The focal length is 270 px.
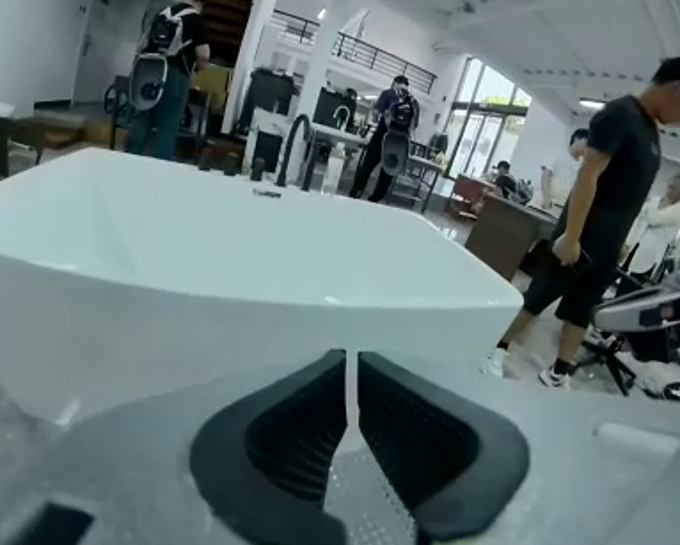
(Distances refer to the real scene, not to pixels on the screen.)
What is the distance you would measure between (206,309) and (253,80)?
333.9cm

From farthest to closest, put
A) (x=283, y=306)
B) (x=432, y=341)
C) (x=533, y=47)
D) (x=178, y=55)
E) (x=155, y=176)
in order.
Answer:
(x=533, y=47) > (x=178, y=55) > (x=155, y=176) > (x=432, y=341) > (x=283, y=306)

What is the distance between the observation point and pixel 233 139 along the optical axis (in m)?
2.89

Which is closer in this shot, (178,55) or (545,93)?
(178,55)

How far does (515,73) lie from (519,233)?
371.9cm

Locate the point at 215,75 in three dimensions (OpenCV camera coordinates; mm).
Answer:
(-1420, -2113, 2317)

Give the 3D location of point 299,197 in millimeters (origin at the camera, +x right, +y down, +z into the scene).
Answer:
(-159, -283, 993)

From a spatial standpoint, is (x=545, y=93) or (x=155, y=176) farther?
(x=545, y=93)

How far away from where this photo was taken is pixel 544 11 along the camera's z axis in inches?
59.47

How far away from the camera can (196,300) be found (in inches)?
17.19

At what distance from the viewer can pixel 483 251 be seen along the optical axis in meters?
1.72

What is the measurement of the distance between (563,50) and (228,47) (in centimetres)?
487.3

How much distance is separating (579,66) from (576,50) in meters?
0.43

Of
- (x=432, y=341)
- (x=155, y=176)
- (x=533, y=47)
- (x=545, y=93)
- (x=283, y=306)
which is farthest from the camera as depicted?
(x=545, y=93)

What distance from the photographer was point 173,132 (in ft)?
6.43

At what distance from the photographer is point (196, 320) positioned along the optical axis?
1.526 ft

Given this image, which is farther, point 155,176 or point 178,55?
point 178,55

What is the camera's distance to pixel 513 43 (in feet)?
7.82

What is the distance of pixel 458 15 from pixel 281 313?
394.0cm

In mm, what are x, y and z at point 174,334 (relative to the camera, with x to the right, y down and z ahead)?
(-313, 127, 476)

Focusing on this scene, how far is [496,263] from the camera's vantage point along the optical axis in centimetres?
164.5

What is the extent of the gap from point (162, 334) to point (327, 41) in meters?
3.30

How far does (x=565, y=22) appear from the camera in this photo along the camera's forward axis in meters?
1.49
